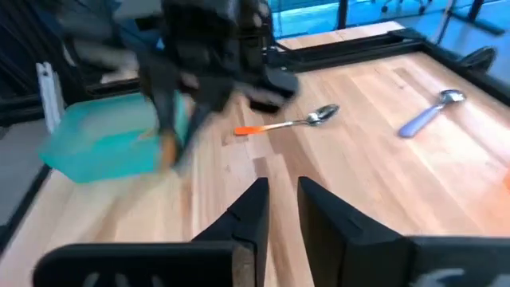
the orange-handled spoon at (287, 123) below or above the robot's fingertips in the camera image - above
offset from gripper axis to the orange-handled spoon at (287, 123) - 3.4 cm to the right / 6.4 cm down
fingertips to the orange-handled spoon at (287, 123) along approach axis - 31.7 cm
